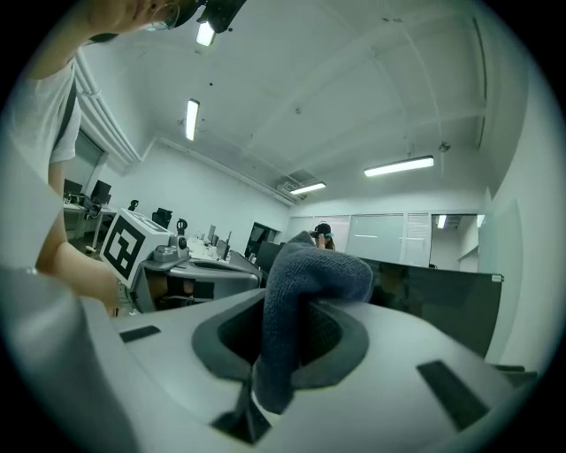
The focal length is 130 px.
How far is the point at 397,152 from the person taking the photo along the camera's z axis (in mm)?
2144

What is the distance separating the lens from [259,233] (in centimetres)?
490.4

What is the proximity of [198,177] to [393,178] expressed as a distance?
4.906 meters

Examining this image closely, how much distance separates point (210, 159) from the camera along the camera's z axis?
325.3 cm

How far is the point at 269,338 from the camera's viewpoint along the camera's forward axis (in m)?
0.077

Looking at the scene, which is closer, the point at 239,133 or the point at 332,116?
the point at 332,116

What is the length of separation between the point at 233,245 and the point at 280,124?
3.514 meters

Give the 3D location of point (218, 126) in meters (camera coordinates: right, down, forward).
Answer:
(-1.517, -2.366, 2.682)

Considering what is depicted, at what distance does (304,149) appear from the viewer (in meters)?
3.080

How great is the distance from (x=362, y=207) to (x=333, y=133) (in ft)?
5.759

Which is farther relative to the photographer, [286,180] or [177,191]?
[286,180]

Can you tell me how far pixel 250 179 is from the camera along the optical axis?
12.941 feet

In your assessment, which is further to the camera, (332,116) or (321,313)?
(332,116)

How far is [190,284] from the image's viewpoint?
115mm

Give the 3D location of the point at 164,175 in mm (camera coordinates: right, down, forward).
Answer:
(-3120, -1270, 2822)

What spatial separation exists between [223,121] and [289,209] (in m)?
3.624

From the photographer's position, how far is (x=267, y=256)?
3.877ft

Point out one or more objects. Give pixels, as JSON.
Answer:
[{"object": "monitor", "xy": [442, 304]}]
